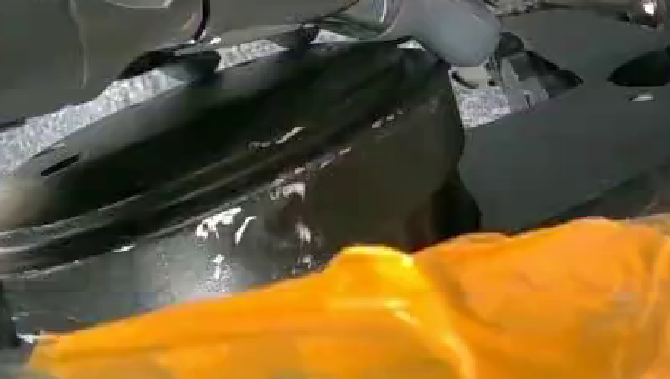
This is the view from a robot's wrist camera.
(1) From where this photo was taken, how far away is point (x=75, y=289)?
(a) 10 centimetres
(b) 5 centimetres
Solution: a
(2) How long would a straight line from point (x=280, y=164) to point (x=75, y=289) be?
(a) 4 centimetres
(b) 1 centimetre
(c) 8 centimetres
(d) 2 centimetres
Solution: a
(3) Where along the depth axis is point (x=280, y=164), counting from the camera?
(a) 43 centimetres
(b) 21 centimetres
(c) 89 centimetres
(d) 10 centimetres
Solution: d
(4) What distance is point (x=229, y=219) from the camera at?
(a) 5 centimetres
(b) 10 centimetres
Solution: b
